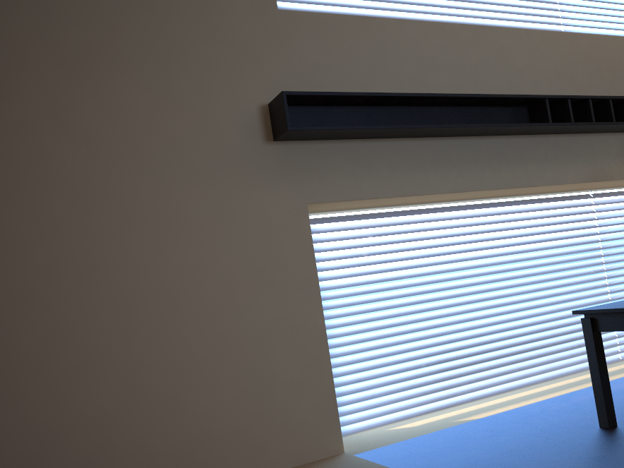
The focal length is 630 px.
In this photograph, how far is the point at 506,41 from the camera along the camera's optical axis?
173 inches

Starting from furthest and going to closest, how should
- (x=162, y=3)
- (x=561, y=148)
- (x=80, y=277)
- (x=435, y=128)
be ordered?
(x=561, y=148) → (x=435, y=128) → (x=162, y=3) → (x=80, y=277)

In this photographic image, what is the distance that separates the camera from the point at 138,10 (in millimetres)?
3299

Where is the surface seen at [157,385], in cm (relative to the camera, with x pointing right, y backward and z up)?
(-75, -305, -74)

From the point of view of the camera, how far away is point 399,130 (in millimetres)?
3702

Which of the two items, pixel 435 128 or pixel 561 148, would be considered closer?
pixel 435 128

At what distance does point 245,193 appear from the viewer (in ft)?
11.1

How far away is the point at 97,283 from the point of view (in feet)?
9.85

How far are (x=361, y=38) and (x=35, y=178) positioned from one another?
2.06 meters

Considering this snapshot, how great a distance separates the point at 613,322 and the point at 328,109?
6.27ft

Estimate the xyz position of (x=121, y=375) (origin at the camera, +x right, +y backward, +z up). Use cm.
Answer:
(-91, -298, -67)

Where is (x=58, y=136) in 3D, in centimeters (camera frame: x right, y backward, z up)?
(-121, -303, 46)

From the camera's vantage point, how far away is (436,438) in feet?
11.1

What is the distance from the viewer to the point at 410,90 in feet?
13.0

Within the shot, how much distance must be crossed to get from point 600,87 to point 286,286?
3.03m

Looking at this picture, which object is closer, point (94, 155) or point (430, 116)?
point (94, 155)

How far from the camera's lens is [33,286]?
288cm

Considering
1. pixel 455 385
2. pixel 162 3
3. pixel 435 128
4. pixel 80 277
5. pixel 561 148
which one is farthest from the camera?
pixel 561 148

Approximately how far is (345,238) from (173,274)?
126 centimetres

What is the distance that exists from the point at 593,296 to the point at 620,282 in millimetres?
356

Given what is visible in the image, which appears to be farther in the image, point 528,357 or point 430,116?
point 528,357

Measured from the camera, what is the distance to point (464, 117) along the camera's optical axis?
4095 mm

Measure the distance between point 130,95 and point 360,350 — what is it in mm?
2021
